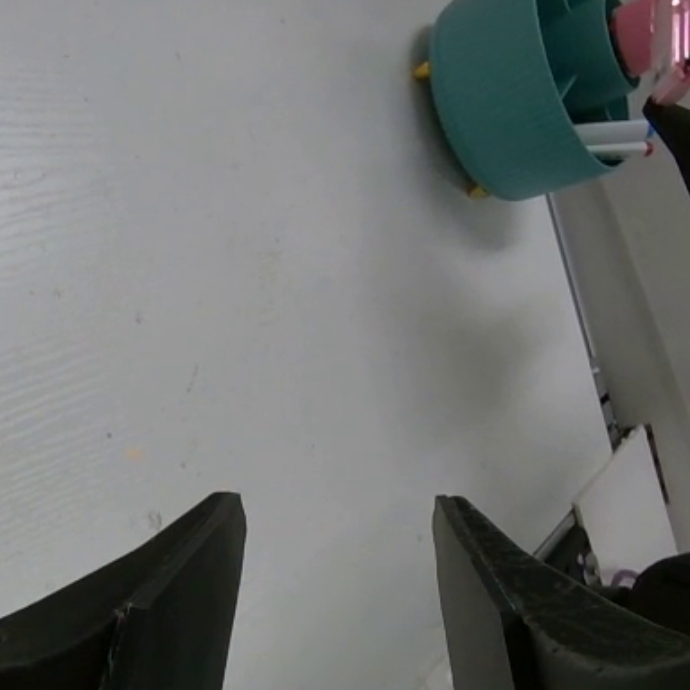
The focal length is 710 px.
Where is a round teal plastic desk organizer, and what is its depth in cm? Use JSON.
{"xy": [521, 58], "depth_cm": 41.4}
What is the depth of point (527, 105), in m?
0.424
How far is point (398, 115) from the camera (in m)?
0.453
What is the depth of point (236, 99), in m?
0.346
